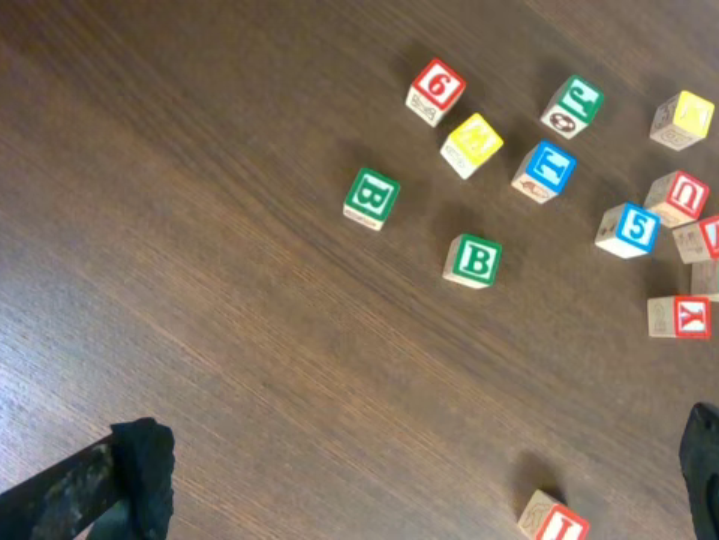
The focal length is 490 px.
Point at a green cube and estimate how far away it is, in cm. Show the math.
Pixel: (373, 194)
Opposite edges: (360, 221), (382, 176)
Span in pixels = sqrt((382 - 360)^2 + (221 - 176)^2) = 50 px
Actual span: about 3.5 cm
Depth = focal length * actual span / span in pixels = 490 * 3.5 / 50 = 34.3 cm
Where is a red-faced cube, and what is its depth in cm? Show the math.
Pixel: (436, 89)
Opposite edges: (418, 113), (452, 71)
Span in pixels = sqrt((452 - 418)^2 + (113 - 71)^2) = 54 px
Actual span: about 3.8 cm
Depth = focal length * actual span / span in pixels = 490 * 3.8 / 54 = 34.5 cm
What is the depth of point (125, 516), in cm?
8.5
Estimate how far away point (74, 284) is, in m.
0.327
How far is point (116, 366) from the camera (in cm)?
32.4
